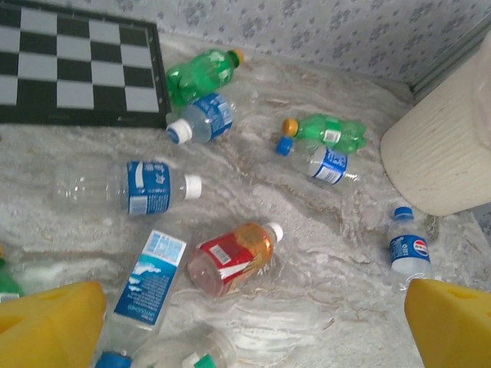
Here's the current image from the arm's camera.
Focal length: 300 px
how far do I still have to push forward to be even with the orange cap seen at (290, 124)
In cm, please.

42.9 centimeters.

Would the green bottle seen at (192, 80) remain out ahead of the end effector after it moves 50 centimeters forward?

No.

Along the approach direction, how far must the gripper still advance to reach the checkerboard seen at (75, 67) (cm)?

34.8 centimeters.

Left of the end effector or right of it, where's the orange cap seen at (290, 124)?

Right.

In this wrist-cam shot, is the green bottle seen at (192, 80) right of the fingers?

No.

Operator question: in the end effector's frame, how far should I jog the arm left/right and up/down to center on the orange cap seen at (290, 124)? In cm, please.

6.2 centimeters right and 5.5 centimeters down.

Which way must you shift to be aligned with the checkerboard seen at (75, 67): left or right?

Left.

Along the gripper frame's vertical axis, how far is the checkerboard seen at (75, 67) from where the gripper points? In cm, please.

4.2 centimeters up.

